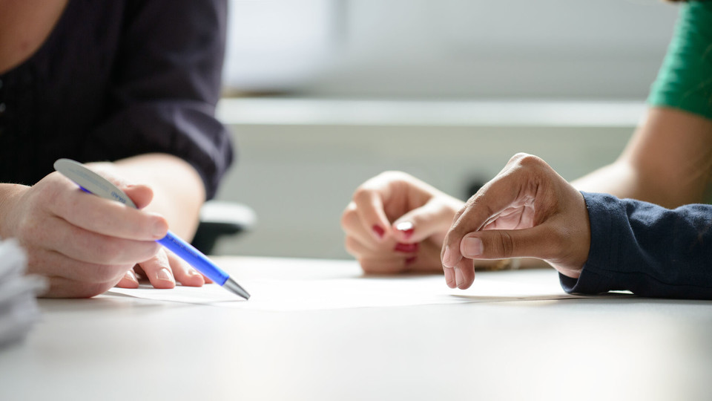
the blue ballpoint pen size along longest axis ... 13.1 centimetres.
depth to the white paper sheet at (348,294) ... 66.4 centimetres.
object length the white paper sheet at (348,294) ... 29.6 centimetres.
